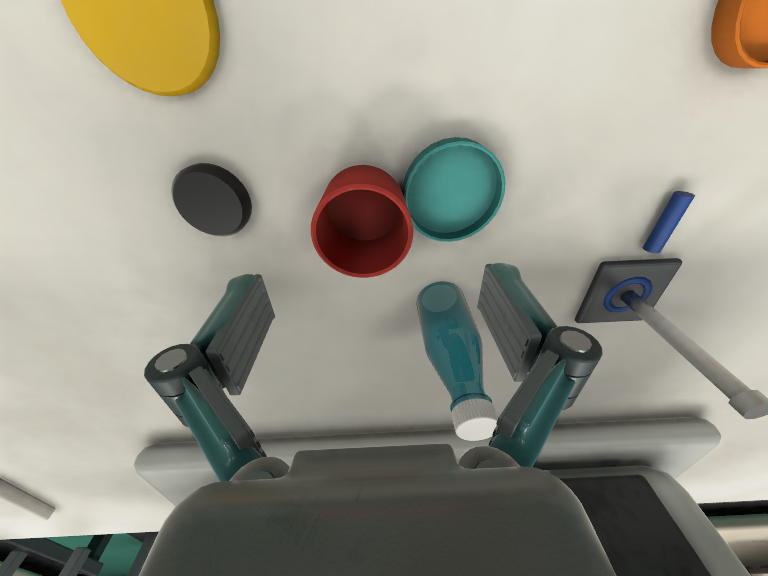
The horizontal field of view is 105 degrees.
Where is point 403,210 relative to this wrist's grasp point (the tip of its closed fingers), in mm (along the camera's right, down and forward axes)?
(19, -58, 85)

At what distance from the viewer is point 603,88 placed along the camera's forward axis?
236 millimetres

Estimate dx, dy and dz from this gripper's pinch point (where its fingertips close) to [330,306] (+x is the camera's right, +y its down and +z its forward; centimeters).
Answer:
(-6.0, 2.1, 22.2)

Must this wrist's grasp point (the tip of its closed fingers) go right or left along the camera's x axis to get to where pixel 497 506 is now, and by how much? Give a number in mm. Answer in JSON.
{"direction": "right", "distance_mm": 22}

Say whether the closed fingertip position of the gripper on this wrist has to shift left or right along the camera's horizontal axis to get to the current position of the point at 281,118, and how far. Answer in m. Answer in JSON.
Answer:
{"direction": "left", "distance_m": 0.079}

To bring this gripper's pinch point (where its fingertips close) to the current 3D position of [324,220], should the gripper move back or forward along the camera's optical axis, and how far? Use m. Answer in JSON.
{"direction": "forward", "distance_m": 0.128}

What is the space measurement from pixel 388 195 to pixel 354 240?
0.091 meters

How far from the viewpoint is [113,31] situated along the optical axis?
0.654ft

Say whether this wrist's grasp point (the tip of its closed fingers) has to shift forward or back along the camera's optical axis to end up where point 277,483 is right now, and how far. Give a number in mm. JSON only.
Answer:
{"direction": "back", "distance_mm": 84}

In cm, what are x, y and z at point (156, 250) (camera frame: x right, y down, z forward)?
(-23.4, -3.9, 30.7)

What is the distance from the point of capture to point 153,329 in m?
0.370

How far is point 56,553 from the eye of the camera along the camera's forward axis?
147.7 centimetres

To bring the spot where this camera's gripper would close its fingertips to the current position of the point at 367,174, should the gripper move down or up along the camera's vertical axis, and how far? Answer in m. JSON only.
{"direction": "up", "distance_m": 0.090}

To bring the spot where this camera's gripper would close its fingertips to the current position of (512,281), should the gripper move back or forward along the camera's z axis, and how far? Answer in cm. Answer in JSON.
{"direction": "back", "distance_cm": 2.0}

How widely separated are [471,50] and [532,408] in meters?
0.253

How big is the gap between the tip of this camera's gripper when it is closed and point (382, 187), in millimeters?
106

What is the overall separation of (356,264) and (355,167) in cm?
8.2

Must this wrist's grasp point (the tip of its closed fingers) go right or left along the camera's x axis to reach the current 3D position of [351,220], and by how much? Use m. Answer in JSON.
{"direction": "left", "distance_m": 0.027}

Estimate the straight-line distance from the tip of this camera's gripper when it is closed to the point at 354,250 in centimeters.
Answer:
15.2

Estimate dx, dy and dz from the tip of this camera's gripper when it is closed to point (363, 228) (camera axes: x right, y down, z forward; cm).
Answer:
(-1.6, -6.0, 15.7)
